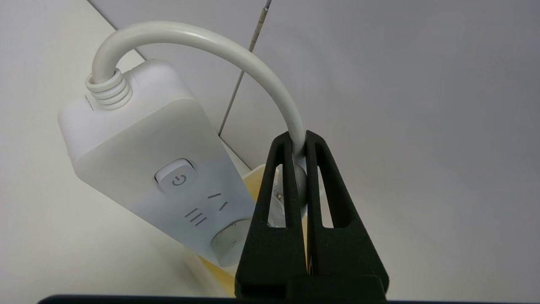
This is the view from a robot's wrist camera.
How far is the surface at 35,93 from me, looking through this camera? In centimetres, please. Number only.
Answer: 34.0
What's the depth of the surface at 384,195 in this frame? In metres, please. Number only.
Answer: 0.245
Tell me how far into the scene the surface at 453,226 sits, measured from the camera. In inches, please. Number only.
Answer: 8.5
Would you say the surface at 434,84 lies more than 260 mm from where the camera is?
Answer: no
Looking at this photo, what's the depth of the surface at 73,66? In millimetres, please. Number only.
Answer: 374
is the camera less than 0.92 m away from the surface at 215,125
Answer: yes
